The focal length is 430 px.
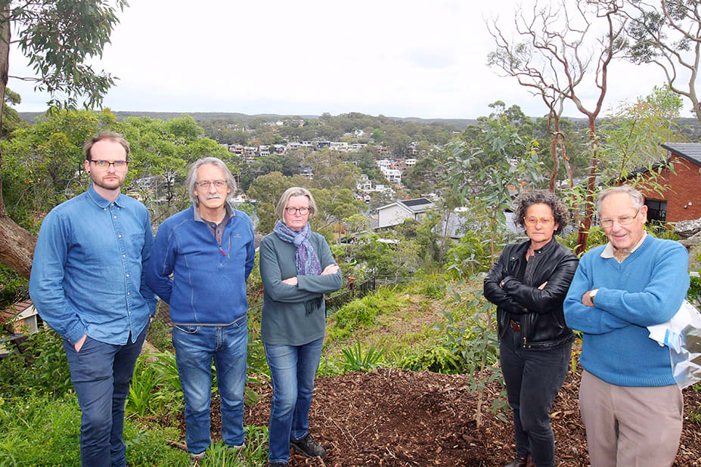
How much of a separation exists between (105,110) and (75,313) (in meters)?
12.4

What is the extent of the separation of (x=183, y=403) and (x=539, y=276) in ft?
8.14

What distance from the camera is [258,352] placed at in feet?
10.8

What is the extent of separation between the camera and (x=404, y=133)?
75812 millimetres

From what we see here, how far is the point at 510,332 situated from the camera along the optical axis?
2.21 meters

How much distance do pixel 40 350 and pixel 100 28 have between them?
3.81 metres

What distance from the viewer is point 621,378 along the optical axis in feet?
5.80

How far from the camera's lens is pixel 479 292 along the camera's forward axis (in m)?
2.67

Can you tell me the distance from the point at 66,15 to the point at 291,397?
5146 mm

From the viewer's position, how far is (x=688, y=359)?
1.68 metres

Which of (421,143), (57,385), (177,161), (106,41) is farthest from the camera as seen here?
(421,143)

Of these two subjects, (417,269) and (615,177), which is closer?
(615,177)

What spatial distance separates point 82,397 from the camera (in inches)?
77.4

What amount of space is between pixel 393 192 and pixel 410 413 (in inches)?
1507

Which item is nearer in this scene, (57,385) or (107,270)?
(107,270)

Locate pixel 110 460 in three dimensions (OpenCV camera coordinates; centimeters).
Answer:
(-120, 114, 214)

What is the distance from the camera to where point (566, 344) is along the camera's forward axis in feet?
6.93

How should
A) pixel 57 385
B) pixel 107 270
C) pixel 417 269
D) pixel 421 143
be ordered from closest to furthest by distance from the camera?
pixel 107 270, pixel 57 385, pixel 417 269, pixel 421 143

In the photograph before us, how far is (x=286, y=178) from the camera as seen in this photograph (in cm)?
2331

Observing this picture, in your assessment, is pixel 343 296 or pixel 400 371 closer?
pixel 400 371

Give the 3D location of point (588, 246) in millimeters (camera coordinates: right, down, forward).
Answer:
(2858, 159, 5145)

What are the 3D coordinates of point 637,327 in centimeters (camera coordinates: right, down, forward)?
(119, 39, 178)

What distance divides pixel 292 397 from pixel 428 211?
65.9ft
